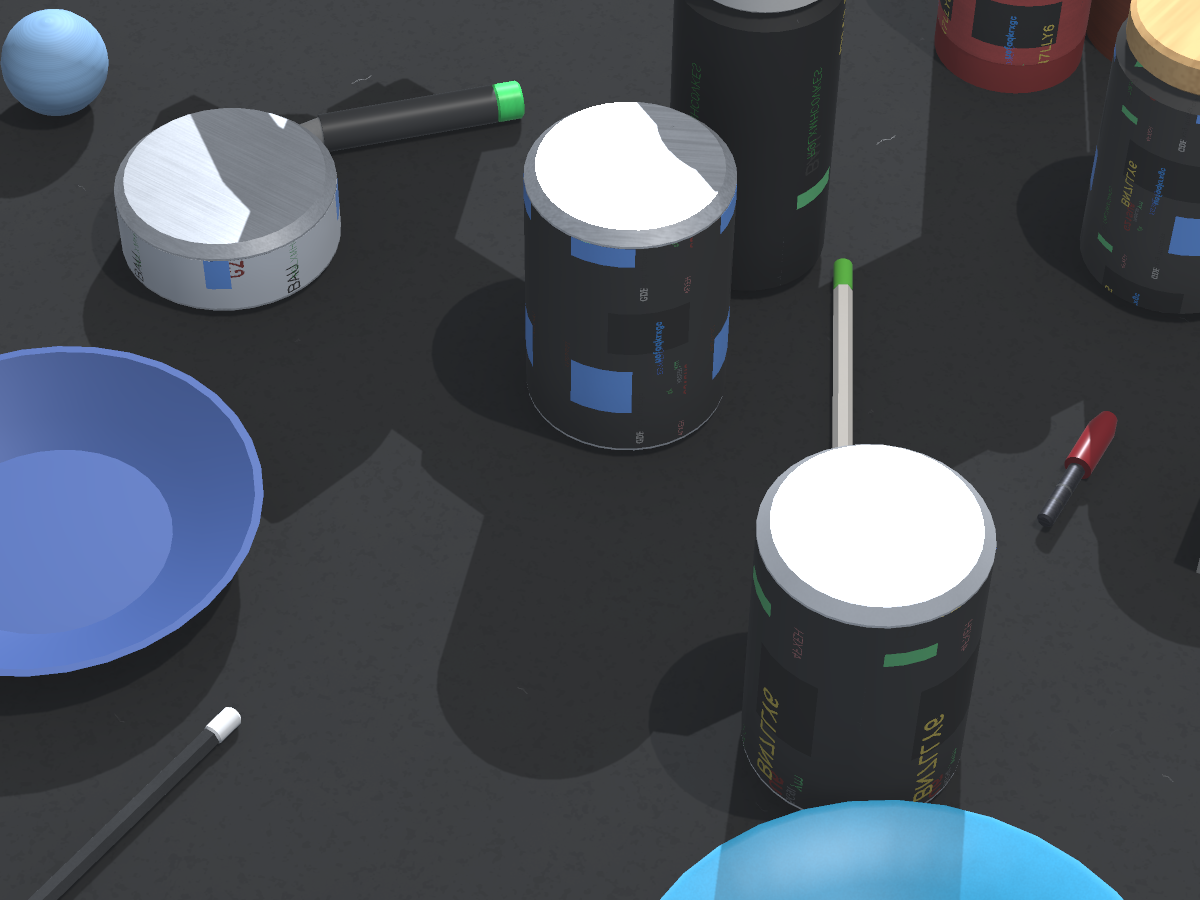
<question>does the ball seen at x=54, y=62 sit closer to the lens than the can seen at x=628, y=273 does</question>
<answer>no</answer>
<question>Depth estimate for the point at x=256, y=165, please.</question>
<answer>around 43.4 in</answer>
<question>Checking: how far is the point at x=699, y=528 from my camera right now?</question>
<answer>around 40.4 in</answer>
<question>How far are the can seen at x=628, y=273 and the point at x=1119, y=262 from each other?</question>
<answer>around 8.5 in</answer>
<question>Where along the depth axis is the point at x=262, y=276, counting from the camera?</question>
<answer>around 42.7 in</answer>
